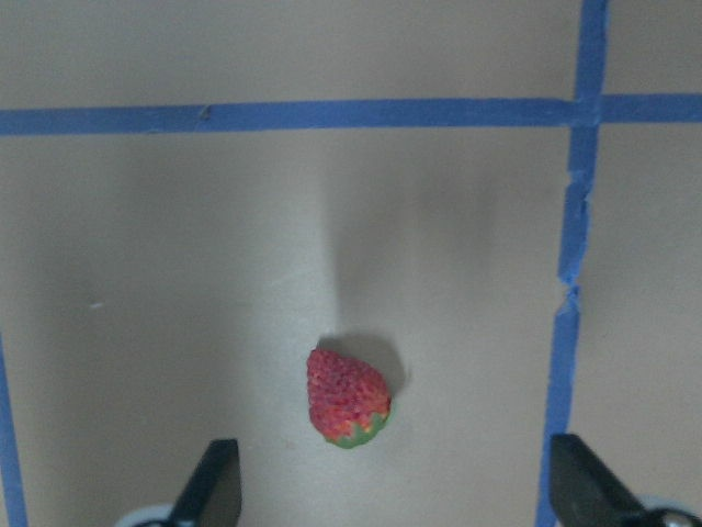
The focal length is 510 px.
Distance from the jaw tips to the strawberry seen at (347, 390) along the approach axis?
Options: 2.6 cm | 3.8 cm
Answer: 2.6 cm
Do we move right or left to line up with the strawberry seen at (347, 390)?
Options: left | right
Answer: left
